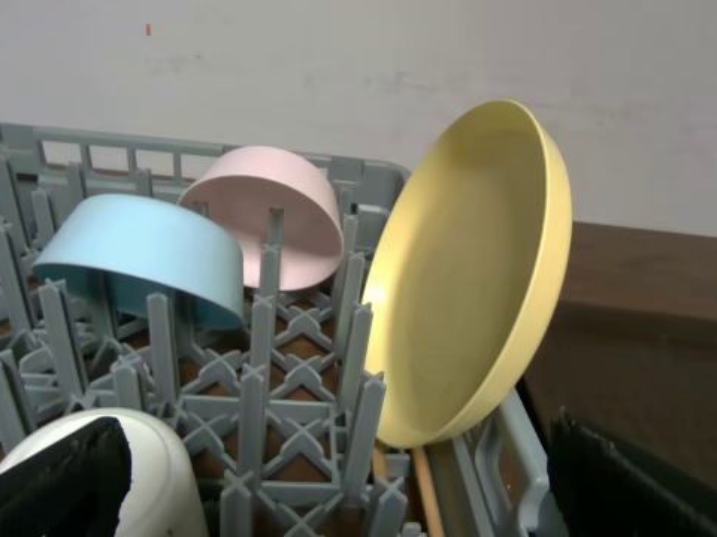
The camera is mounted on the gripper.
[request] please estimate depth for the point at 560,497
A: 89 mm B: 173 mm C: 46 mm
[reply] A
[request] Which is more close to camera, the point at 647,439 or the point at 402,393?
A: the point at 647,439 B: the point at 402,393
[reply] B
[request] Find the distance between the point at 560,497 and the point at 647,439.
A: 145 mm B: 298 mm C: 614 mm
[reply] B
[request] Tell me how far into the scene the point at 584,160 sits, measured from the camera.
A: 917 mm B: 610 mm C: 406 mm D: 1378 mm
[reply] B
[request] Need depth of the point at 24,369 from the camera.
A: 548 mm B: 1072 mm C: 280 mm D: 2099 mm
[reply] C
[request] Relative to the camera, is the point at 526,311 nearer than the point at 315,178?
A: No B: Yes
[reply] B
